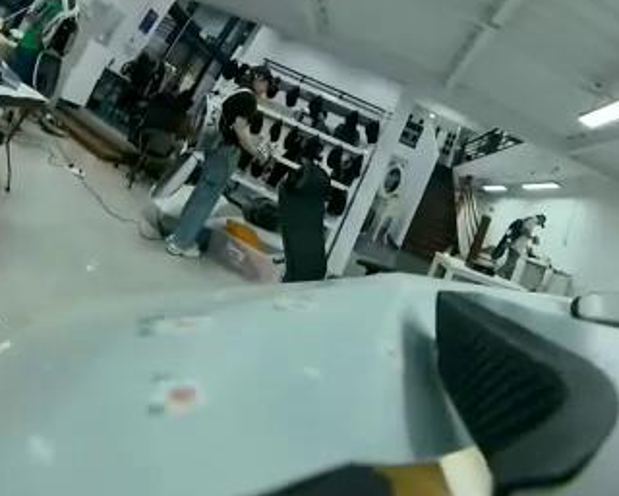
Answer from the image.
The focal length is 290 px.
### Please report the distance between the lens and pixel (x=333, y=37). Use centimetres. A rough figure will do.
327 centimetres

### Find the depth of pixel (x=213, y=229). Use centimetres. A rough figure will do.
262 centimetres

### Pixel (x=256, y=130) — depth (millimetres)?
3113 millimetres

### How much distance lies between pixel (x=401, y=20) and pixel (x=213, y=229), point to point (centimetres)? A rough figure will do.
278 centimetres

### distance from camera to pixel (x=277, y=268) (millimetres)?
2542 millimetres

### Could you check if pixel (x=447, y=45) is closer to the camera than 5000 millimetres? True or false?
true

